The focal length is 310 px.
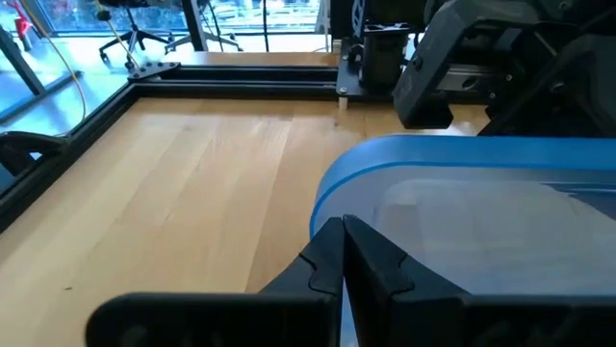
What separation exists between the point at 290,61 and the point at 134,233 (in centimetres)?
33.1

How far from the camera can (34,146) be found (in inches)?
13.22

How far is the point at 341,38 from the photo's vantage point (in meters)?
0.496

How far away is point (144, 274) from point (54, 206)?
14.0 cm

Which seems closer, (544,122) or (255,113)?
(544,122)

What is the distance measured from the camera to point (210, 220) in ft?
0.927

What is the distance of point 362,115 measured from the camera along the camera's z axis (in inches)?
15.63

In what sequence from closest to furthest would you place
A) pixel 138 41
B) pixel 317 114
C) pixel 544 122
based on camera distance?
pixel 544 122
pixel 317 114
pixel 138 41

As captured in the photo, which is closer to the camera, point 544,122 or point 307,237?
point 544,122

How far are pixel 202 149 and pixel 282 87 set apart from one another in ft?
0.452

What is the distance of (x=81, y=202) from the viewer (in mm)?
304

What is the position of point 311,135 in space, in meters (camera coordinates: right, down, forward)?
(0.001, -0.049, 0.370)

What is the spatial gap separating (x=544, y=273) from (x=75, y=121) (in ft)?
1.555

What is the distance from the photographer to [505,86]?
0.144m

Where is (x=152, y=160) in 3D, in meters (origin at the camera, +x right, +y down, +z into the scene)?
(-0.177, -0.018, 0.347)

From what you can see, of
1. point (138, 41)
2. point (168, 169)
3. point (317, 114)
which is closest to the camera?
point (168, 169)

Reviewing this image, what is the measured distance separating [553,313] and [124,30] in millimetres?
2909

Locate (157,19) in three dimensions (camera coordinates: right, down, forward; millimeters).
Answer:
(-1132, -1154, 2276)

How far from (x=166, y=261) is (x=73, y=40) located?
356.2 centimetres

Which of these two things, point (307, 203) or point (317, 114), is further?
point (317, 114)

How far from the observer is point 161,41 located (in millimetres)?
2244

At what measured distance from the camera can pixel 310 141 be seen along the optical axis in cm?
36.2

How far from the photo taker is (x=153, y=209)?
0.295m
